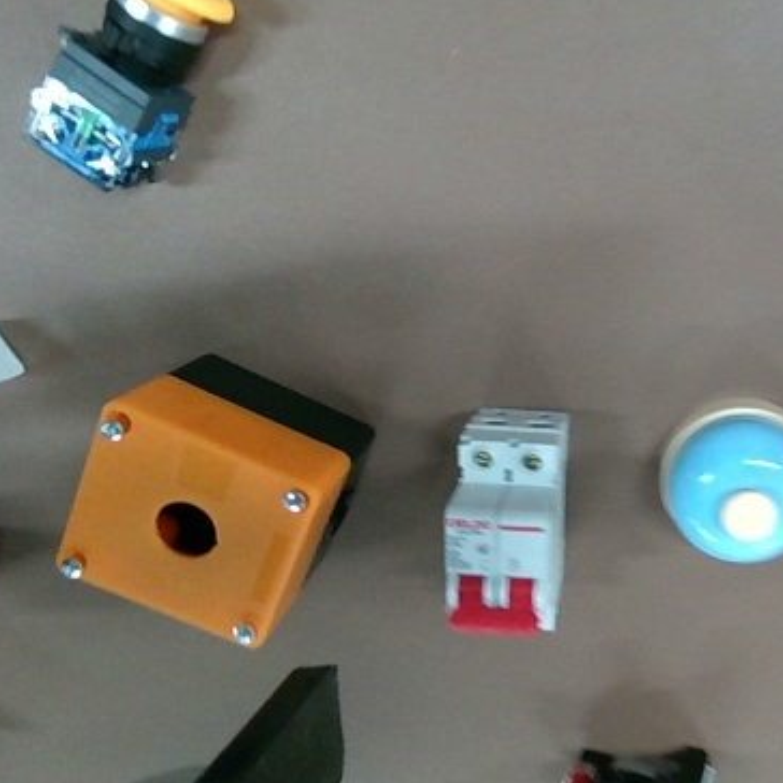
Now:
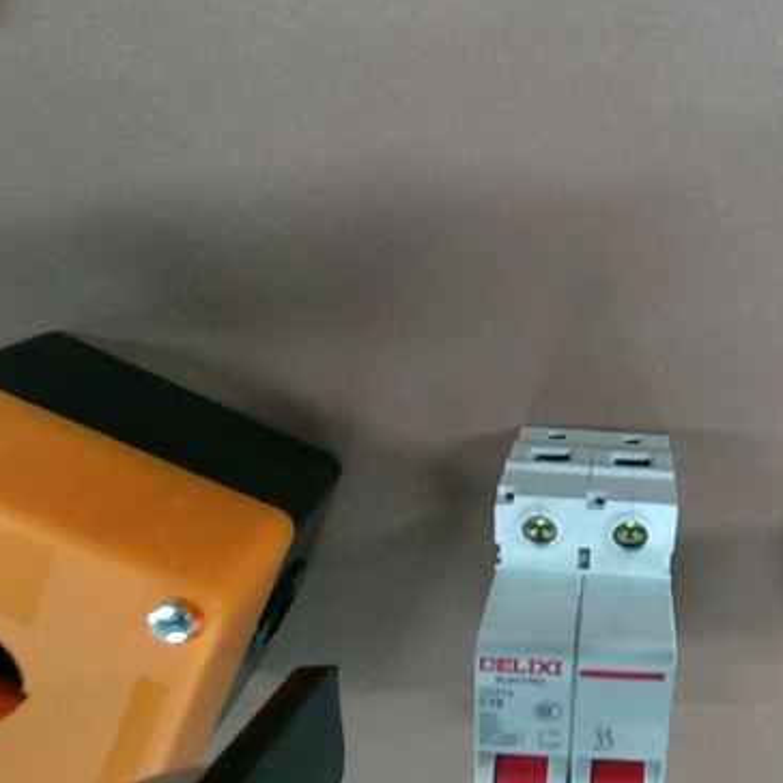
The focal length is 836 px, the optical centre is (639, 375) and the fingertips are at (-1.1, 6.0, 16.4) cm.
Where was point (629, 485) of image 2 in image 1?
[533, 435]
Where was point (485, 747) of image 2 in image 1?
[452, 569]
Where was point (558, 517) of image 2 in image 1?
[493, 452]
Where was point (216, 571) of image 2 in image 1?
[314, 476]
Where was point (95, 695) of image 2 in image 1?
[253, 541]
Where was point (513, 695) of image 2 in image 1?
[466, 541]
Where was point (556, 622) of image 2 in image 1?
[488, 502]
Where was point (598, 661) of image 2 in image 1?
[508, 521]
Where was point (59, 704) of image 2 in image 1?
[234, 546]
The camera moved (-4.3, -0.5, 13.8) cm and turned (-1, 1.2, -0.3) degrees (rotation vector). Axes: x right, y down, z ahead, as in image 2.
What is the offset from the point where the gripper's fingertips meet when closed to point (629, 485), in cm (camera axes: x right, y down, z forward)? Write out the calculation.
In image 1: (533, 435)
Lens distortion: small
Corrected for the turn = (533, 435) rotated by (1, -1.2, 0.3) degrees = (515, 420)
Disparity in x = 515 − 629 = -114 px
Pixels from centre = 515 − 639 = -124 px
Depth = (focal length × move right − pixels from centre × move ahead) / disparity = (836 × (-4.3) − (-124) × 13.8) / (-114) = (-3594.8 − (-1711.2)) / (-114) = -1883.6 / (-114) = 16.5 cm
Right of the camera = (x − centre x) × depth / focal length = (629 − 639) × 16.5 / 836 = -0.2 cm
Down from the camera = (y − centre y) × depth / focal length = (485 − 375) × 16.5 / 836 = 2.2 cm
Offset = (right, down, depth) − fingertips = (-0.2, 2.2, 16.5) − (-1.1, 6.0, 16.4) = (0.9, -3.8, 0.1) cm
Is that point where the fingertips would close? no
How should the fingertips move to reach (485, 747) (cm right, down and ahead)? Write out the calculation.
In image 1: (452, 569)
Lens distortion: small
Corrected for the turn = (452, 569) rotated by (1, -1.2, 0.3) degrees = (433, 554)
Disparity in y = 554 − 747 = -193 px
Pixels from centre = 554 − 375 = 179 px
Depth = (focal length × move down − pixels from centre × move ahead) / disparity = (836 × (-0.5) − 179 × 13.8) / (-193) = (-418 − 2470.2) / (-193) = -2888.2 / (-193) = 15.0 cm
Right of the camera = (x − centre x) × depth / focal length = (485 − 639) × 15.0 / 836 = -2.8 cm
Down from the camera = (y − centre y) × depth / focal length = (747 − 375) × 15.0 / 836 = 6.7 cm
Offset = (right, down, depth) − fingertips = (-2.8, 6.7, 15.0) − (-1.1, 6.0, 16.4) = (-1.7, 0.7, -1.4) cm
Is that point where the fingertips would close? yes
